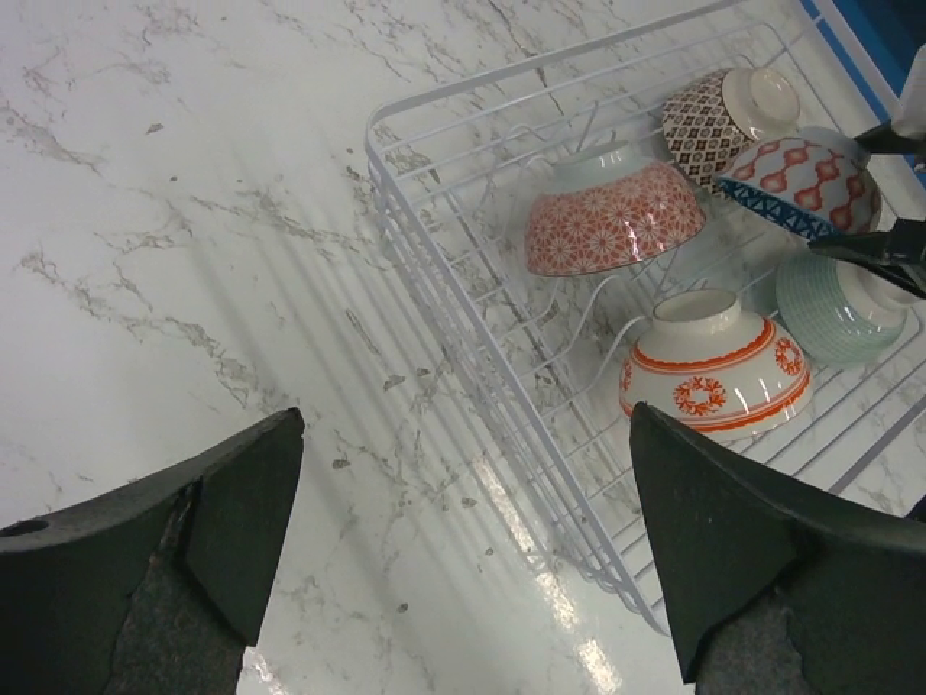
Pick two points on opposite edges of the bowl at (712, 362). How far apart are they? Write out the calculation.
Physical span ≈ 9.8 cm
Edge pixels: (637, 341), (810, 391)
Span in pixels = √((810 - 637)² + (391 - 341)²) = 180 px
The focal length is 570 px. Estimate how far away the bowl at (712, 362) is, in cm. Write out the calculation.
Depth = focal length × physical span / span in pixels = 570 × 9.8 / 180 = 31.0 cm
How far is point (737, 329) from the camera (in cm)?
31.5
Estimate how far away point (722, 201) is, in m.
0.505
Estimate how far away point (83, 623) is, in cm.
6.6
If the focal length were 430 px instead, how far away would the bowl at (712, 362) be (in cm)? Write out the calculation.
Depth = focal length × physical span / span in pixels = 430 × 9.8 / 180 = 23.4 cm
